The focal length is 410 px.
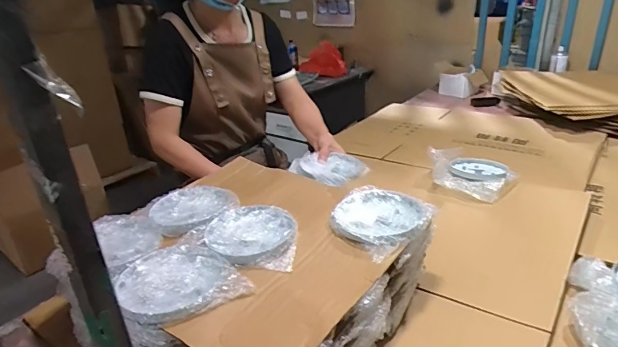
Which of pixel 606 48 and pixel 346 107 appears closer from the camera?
pixel 606 48

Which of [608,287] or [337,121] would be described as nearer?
[608,287]

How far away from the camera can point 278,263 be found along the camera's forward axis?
0.579m

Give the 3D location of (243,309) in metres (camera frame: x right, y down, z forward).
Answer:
(-0.080, 0.166, 0.505)

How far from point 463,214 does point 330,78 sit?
4.222 feet

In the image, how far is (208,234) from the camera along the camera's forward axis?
2.055 ft

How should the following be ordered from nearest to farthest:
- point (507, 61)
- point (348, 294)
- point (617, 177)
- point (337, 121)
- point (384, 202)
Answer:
point (348, 294)
point (384, 202)
point (617, 177)
point (507, 61)
point (337, 121)

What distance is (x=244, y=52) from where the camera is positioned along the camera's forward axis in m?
1.044

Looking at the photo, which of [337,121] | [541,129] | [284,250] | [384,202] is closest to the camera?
[284,250]

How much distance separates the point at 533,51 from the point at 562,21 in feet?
0.565

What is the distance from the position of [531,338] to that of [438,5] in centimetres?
164.3

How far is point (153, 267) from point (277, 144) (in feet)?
5.492

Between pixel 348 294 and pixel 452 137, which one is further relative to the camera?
pixel 452 137

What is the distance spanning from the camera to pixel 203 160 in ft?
3.578

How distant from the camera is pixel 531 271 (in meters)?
0.687

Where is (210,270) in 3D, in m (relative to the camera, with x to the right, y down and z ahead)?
(-0.133, 0.131, 0.558)

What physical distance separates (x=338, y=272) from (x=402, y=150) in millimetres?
752

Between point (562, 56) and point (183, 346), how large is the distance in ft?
5.695

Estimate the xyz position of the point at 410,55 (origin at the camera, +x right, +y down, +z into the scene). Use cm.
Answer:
(50.9, -58.9, 206.8)

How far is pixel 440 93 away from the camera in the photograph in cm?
173.8

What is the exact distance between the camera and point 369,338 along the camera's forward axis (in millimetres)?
525

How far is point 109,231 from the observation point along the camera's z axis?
661 millimetres

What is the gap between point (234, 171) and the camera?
33.01 inches
